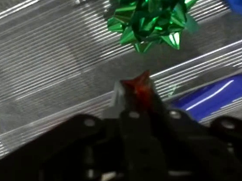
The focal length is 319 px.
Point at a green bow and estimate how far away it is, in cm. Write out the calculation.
Position in the image: (152, 11)
Endpoints: (113, 11), (195, 3)
Apparent size = √((195 - 113)² + (11 - 3)²) = 82 px
True size ≈ 5.8 cm
Depth = focal length · true size / apparent size = 319 · 5.8 / 82 = 22.6 cm
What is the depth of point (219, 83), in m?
0.25
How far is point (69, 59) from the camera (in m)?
0.27
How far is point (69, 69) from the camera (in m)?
0.28
